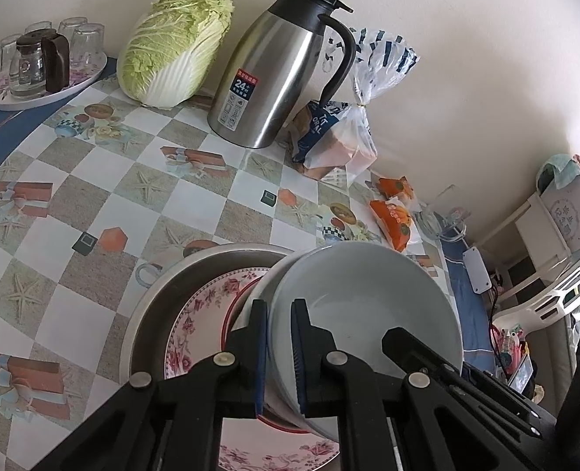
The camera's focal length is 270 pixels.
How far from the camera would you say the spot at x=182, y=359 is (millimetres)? About 171 mm.
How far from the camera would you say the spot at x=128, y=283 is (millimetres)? About 218 mm.
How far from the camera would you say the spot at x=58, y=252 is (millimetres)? About 191 mm.
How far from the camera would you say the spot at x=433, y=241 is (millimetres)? About 560 mm.
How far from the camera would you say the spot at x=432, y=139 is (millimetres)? About 520 mm.
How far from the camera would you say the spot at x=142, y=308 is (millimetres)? About 162 mm.
